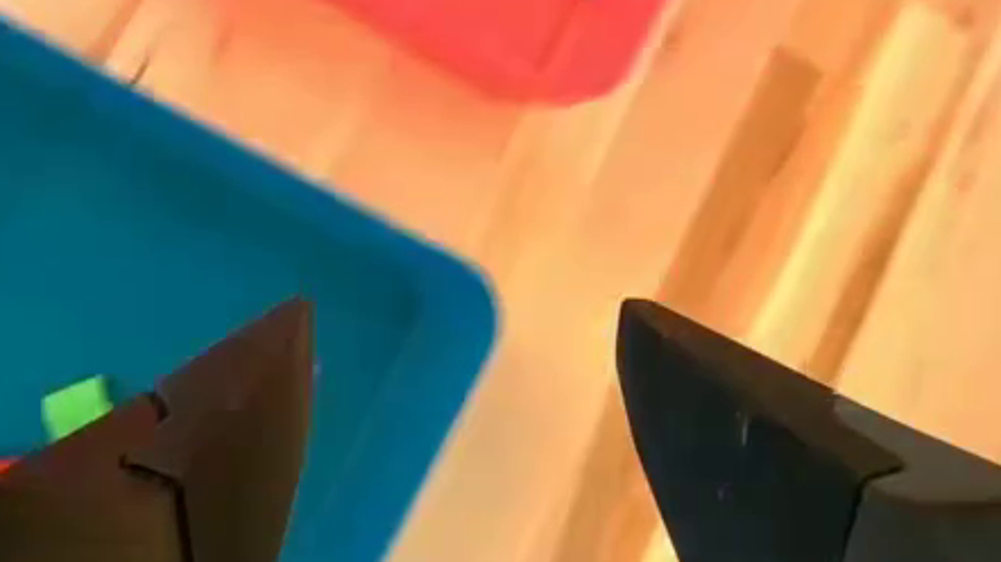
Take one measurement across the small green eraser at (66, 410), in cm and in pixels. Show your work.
Physical size ≈ 2.4 cm
Endpoints: (43, 422), (105, 391)
Apparent size = √((105 - 43)² + (422 - 391)²) = 69 px
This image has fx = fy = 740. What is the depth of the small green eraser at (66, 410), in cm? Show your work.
Depth = focal length × physical size / apparent size = 740 × 2.4 / 69 = 25.7 cm
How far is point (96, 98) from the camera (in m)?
0.254
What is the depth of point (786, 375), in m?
0.080
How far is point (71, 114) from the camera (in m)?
0.259
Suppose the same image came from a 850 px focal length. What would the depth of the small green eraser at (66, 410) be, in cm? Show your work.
Depth = focal length × physical size / apparent size = 850 × 2.4 / 69 = 29.6 cm
